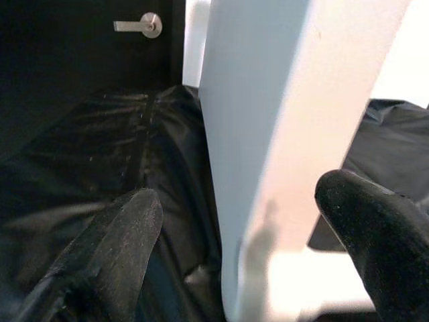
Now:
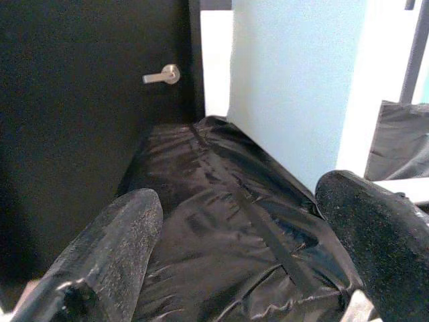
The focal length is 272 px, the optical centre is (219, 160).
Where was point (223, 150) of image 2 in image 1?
[161, 135]
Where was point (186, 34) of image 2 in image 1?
out of view
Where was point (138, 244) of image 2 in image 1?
on the gripper
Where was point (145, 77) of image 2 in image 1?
[116, 23]
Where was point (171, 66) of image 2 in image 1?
[154, 16]
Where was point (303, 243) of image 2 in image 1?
out of view
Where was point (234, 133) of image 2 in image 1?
[196, 113]
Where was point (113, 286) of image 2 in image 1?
on the gripper
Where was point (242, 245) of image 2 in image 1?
out of view
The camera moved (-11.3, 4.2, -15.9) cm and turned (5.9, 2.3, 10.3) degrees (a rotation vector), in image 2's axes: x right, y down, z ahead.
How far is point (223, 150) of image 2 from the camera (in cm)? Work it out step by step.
In image 1: (161, 135)
Lens distortion: small
Corrected for the turn = (161, 135) rotated by (-5.9, -2.3, -10.3) degrees = (149, 175)
Parallax in x = 149 − 223 = -74 px
Pixels from centre = 149 − 219 = -70 px
Depth = (focal length × move right − pixels from centre × move ahead) ÷ parallax = (272 × (-11.3) − (-70) × (-15.9)) ÷ (-74) = (-3073.6 − 1113) ÷ (-74) = -4186.6 ÷ (-74) = 56.6 cm
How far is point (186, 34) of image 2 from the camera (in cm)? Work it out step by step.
In image 1: out of view, so can't triangulate
Depth ≈ 85.5 cm
